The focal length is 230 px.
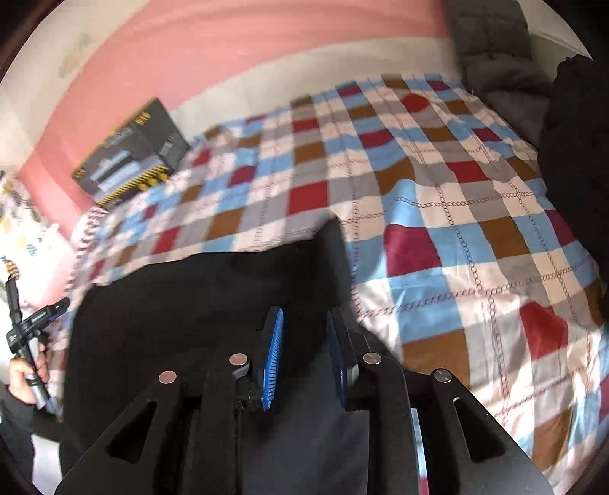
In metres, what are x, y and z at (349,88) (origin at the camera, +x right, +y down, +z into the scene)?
(0.146, -0.518, 0.578)

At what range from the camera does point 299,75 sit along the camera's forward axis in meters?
0.568

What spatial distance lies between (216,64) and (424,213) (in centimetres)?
72.6

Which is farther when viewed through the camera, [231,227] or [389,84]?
[389,84]

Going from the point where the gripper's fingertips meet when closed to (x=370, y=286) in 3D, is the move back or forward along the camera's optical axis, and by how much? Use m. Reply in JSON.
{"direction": "forward", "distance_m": 0.132}

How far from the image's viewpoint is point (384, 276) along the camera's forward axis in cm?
26.1

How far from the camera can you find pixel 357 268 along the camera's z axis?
0.931 ft

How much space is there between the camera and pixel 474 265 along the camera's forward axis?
0.232 metres

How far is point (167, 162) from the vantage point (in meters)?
0.588

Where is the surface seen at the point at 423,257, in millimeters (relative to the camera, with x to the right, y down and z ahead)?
(147, 0, 260)

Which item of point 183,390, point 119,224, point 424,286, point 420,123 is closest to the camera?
point 183,390

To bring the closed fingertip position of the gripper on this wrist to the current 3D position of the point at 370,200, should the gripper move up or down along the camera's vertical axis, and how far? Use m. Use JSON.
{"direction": "up", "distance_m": 0.124}

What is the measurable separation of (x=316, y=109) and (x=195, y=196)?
411mm

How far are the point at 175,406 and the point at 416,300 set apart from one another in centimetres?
24.6

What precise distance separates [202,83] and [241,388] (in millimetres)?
838

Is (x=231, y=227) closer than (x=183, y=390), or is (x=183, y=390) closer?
(x=183, y=390)

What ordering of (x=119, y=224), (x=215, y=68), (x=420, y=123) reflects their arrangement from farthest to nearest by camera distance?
1. (x=119, y=224)
2. (x=215, y=68)
3. (x=420, y=123)

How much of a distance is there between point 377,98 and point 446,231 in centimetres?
47.5

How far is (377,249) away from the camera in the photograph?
0.930 ft

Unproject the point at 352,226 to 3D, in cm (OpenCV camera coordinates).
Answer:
(7.1, -4.3, 32.7)

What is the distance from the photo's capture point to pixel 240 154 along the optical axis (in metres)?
0.550

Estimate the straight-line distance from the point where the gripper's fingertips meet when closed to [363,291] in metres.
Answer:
0.149

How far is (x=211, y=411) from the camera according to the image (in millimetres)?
51

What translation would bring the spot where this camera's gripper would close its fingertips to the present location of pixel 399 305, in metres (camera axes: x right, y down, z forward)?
(0.105, 0.017, 0.110)

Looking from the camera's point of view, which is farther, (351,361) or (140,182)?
(140,182)

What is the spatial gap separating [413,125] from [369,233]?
34.3 cm

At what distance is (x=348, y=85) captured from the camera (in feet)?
1.916
